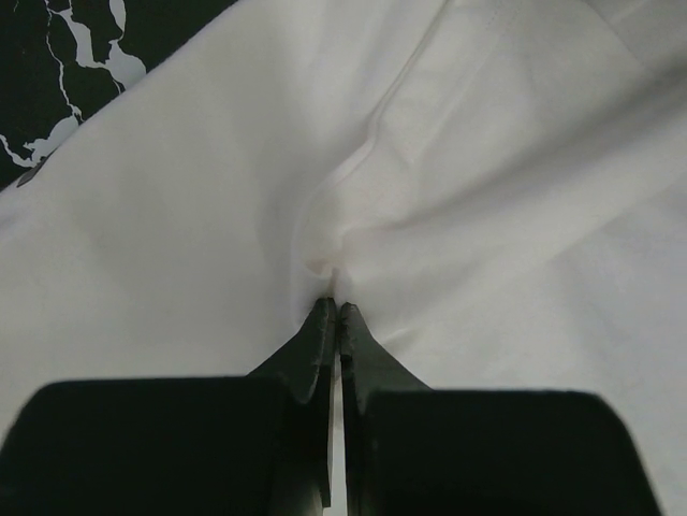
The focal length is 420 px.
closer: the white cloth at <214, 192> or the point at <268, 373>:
the point at <268, 373>
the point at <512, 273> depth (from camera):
161 millimeters
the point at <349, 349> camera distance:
101 millimeters
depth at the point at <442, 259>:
156 millimeters
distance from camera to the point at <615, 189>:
156 millimeters
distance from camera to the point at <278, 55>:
135 millimeters
